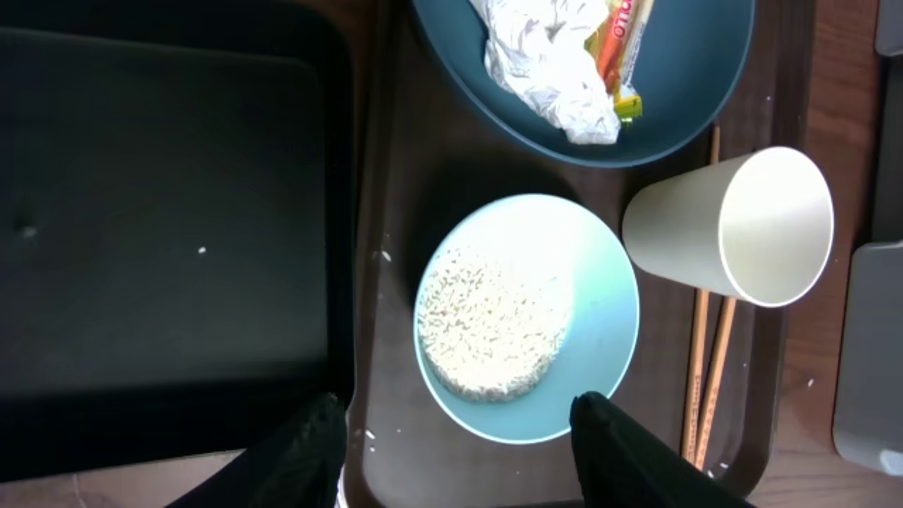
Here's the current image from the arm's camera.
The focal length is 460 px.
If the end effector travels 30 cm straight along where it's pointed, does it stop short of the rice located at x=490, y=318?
No.
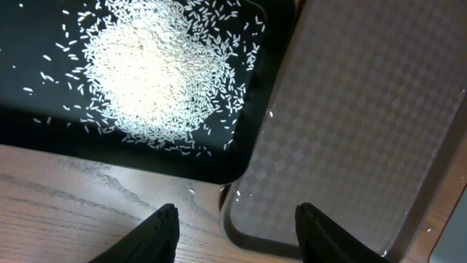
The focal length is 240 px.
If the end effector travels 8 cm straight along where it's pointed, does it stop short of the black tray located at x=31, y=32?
Yes.
